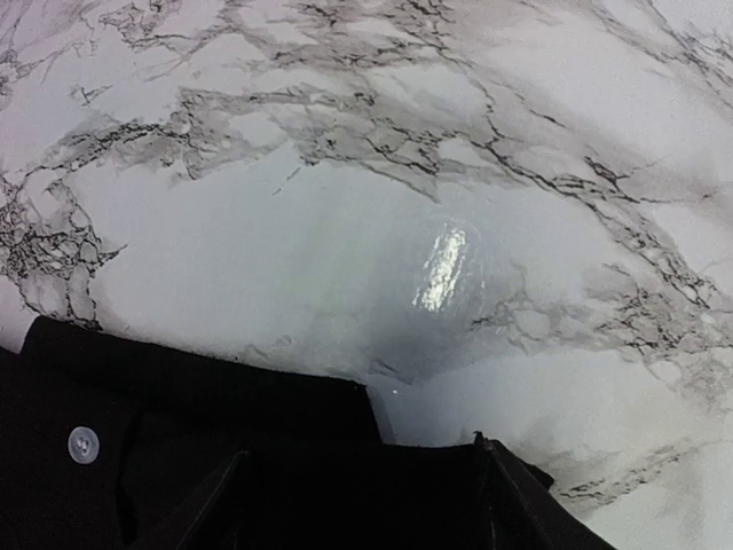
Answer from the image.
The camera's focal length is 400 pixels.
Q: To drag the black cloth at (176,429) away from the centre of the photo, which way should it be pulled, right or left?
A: left
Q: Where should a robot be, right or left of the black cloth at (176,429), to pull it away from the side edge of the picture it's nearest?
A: right
